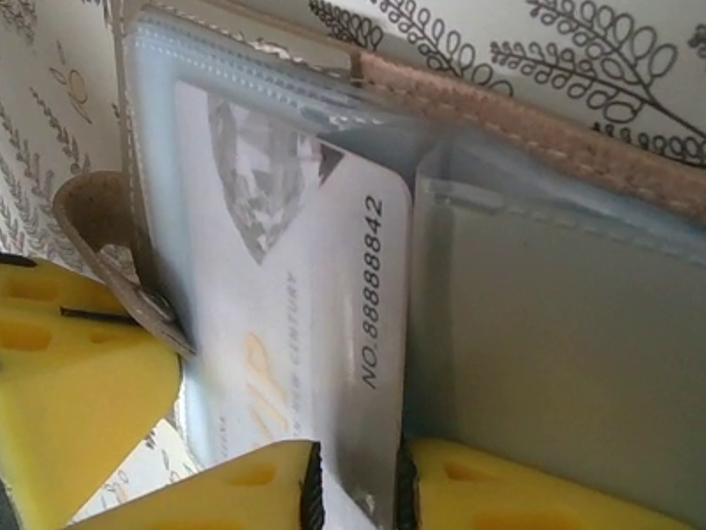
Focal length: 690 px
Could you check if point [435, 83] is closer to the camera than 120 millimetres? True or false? True
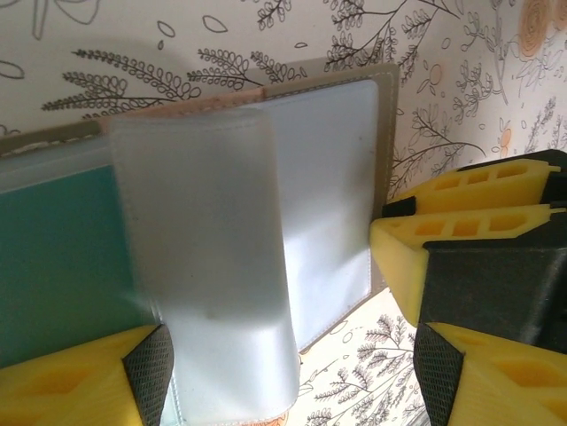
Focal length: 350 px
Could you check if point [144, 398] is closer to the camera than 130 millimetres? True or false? True
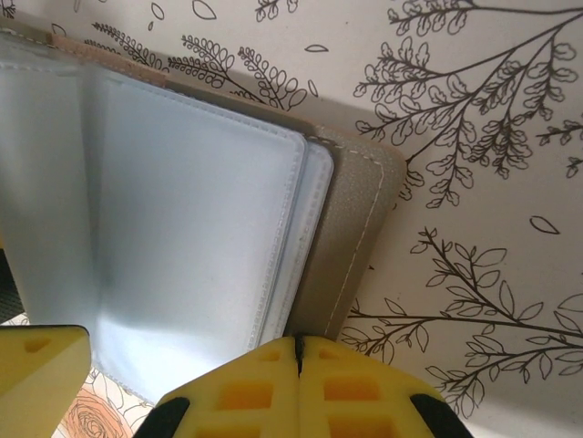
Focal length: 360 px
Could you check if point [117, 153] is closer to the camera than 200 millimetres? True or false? True
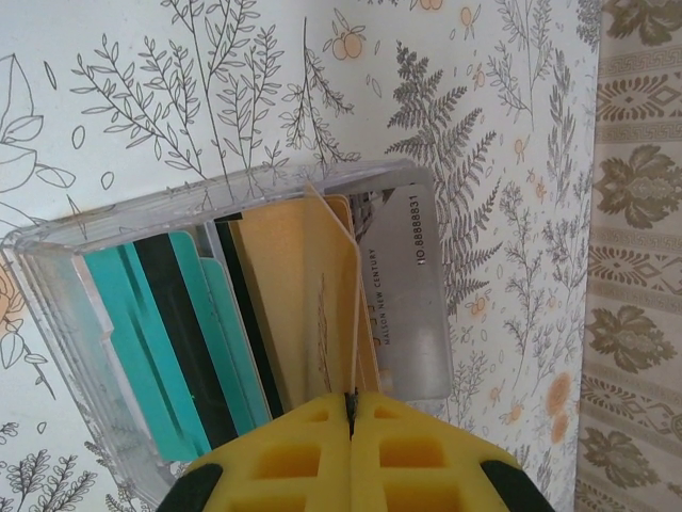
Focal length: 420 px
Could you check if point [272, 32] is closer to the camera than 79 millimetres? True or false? False
